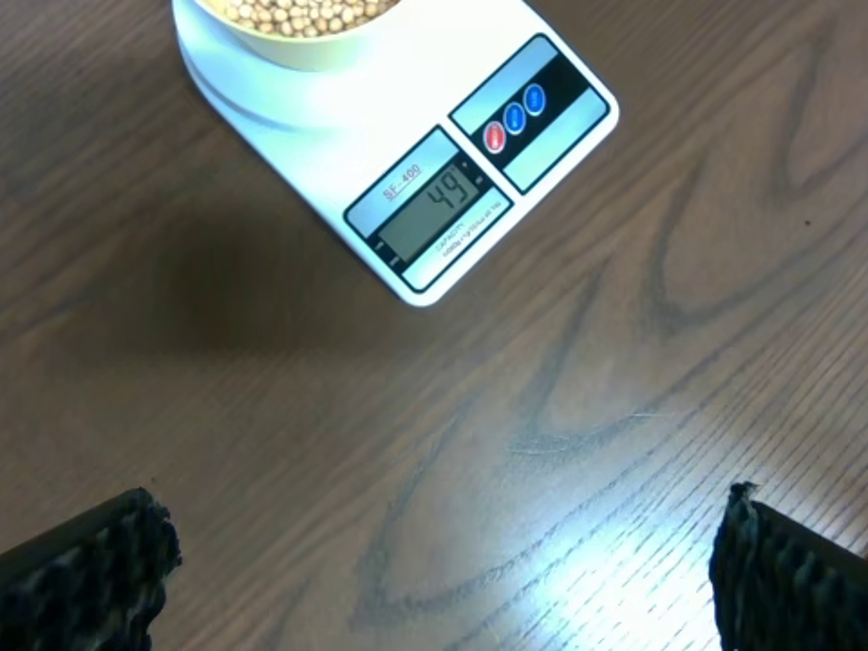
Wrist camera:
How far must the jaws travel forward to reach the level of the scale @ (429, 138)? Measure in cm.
23.3
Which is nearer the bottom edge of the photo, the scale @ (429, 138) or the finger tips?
the finger tips
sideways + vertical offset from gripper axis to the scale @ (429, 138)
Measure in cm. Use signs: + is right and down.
-0.9, -2.8
